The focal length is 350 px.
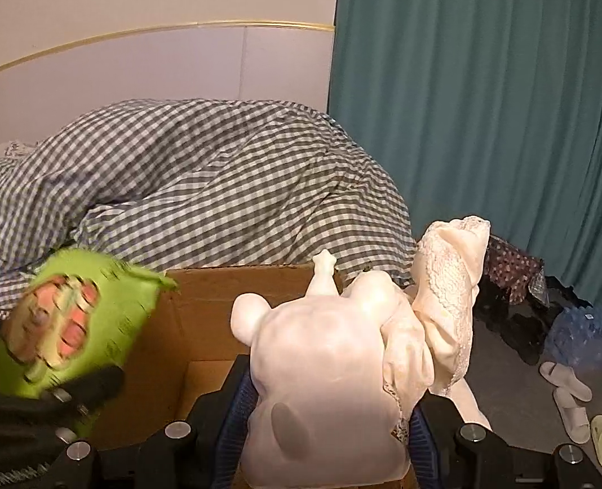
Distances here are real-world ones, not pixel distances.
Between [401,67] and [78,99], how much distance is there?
4.383 ft

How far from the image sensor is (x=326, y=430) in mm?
86

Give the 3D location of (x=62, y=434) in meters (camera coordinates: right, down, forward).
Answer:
(-0.093, 0.068, 0.094)

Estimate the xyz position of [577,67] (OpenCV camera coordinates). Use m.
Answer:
(1.391, -0.968, 1.199)

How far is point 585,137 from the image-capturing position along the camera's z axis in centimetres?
137.4

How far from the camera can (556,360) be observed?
1.18 m

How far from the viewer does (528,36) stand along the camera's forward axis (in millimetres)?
1164

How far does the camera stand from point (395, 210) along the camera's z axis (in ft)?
2.23

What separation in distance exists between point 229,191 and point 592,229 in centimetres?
207.3

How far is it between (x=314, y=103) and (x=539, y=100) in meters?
1.13

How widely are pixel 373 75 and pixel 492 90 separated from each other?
1.906 feet

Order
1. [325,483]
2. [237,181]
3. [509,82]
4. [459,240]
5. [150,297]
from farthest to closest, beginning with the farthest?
[509,82]
[237,181]
[150,297]
[459,240]
[325,483]

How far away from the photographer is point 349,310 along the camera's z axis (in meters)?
0.10

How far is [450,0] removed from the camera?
1105mm

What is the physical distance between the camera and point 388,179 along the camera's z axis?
71.5 centimetres

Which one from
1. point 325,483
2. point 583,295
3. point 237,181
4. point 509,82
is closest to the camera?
point 325,483

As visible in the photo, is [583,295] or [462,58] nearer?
[462,58]

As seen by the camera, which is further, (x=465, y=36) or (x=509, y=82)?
(x=509, y=82)

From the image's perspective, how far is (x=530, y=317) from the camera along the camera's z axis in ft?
4.72

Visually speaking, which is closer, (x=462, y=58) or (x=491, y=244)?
(x=462, y=58)

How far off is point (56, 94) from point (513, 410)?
2224 mm

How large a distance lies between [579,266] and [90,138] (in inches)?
93.52

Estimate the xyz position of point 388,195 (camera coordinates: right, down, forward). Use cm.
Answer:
(17.6, -10.0, 68.7)
